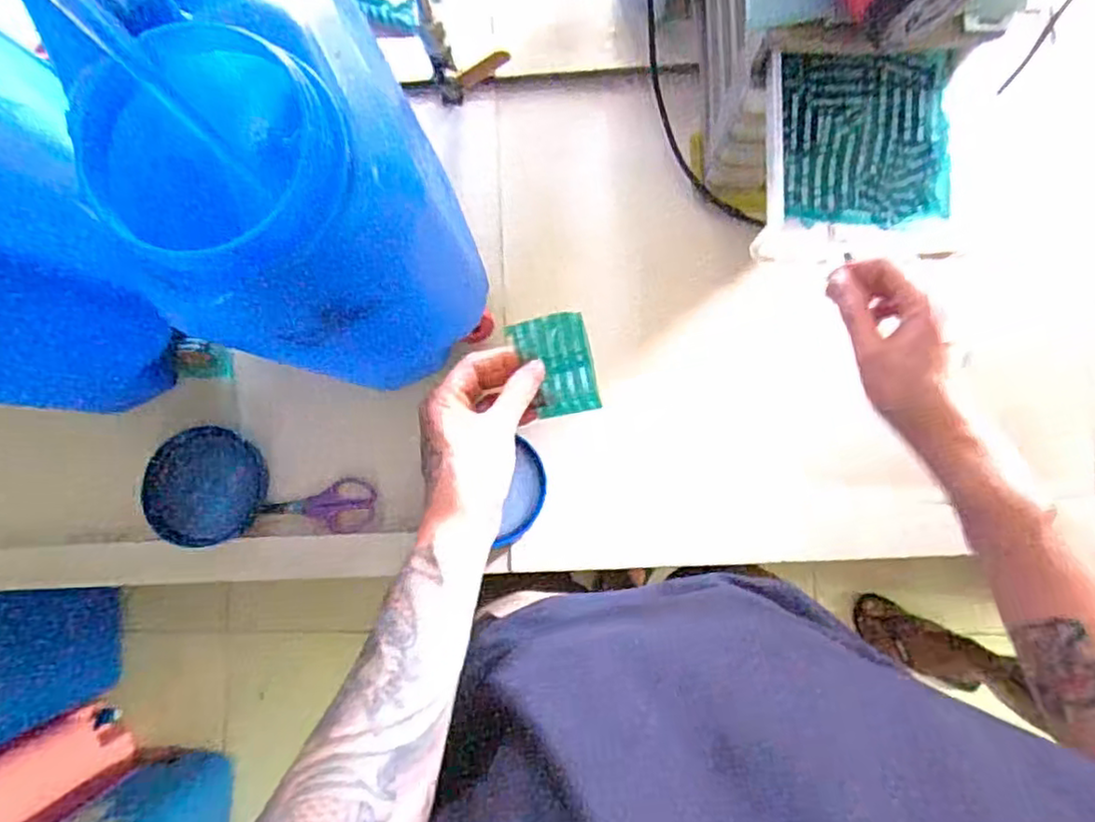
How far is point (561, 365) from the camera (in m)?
0.47
